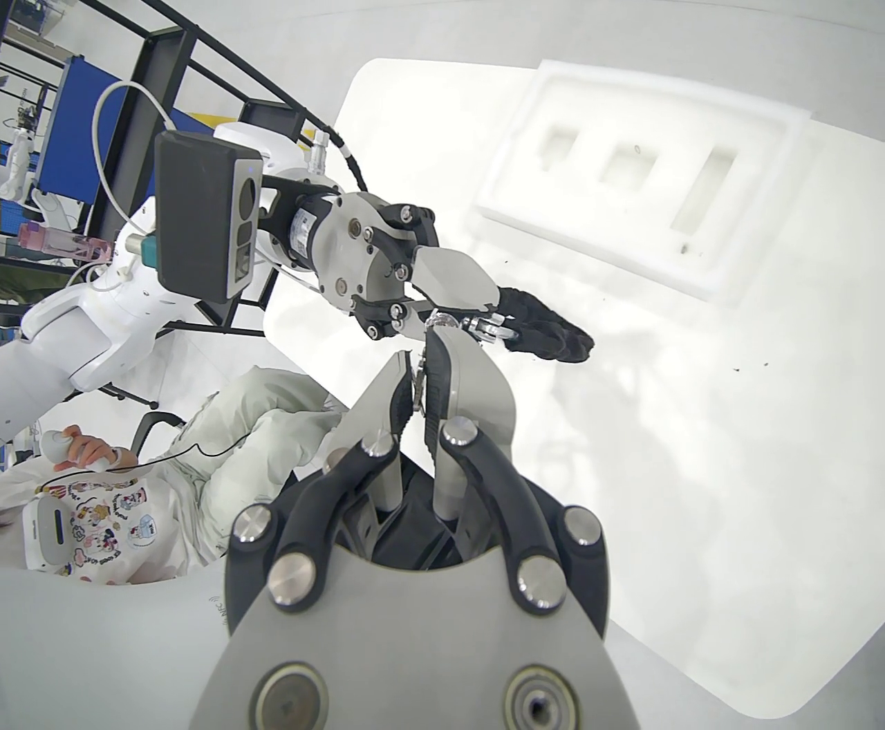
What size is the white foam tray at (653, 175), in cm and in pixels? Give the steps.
Real span ≈ 30.0 cm
Edges: (515, 114), (760, 207)
Span in pixels = √((760 − 515)² + (207 − 114)²) = 262 px
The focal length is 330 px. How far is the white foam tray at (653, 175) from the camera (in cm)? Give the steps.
Depth = focal length × real span / span in pixels = 330 × 30.0 / 262 = 37.8 cm
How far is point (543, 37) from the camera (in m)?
1.011
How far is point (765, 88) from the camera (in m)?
0.728
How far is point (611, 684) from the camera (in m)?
0.045
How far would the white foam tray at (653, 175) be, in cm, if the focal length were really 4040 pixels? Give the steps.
Depth = focal length × real span / span in pixels = 4040 × 30.0 / 262 = 462.6 cm
